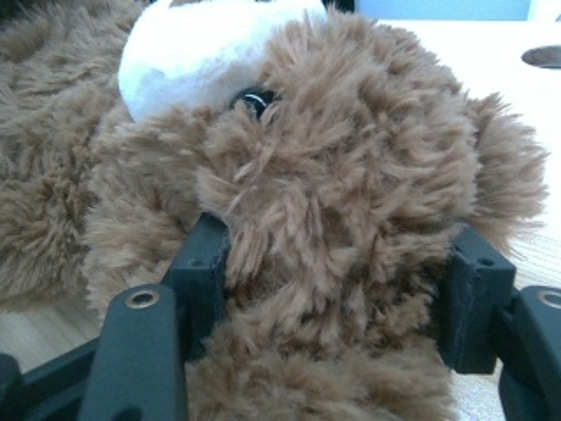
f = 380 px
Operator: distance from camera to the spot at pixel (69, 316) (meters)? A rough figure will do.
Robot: 0.18
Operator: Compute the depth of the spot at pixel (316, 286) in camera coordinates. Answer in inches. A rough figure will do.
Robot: 3
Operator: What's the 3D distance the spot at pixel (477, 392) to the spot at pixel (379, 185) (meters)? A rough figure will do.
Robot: 0.08
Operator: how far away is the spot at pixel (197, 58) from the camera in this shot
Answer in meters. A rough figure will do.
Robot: 0.09
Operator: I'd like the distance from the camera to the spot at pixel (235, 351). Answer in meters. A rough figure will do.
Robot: 0.08
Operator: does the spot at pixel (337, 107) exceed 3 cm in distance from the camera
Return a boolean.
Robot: True
